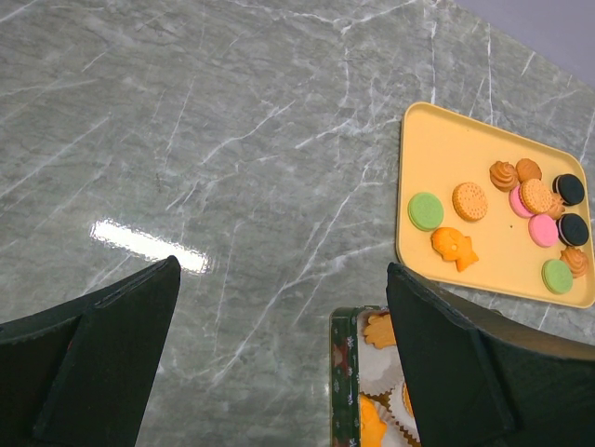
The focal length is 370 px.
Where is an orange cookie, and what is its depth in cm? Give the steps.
Location: (469, 200)
Edges: (464, 184), (476, 220)
Apparent span = sqrt((476 - 464)**2 + (220 - 184)**2) = 38 px
Physical span ~ 4.6 cm
Depth = focal length * physical span / apparent span = 370 * 4.6 / 38 = 44.8 cm
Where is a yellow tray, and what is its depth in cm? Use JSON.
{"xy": [449, 149], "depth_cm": 46.5}
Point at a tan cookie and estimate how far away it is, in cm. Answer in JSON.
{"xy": [378, 332], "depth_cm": 35.5}
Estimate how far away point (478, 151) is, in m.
0.480
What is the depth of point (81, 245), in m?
0.308
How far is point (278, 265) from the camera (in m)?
0.359
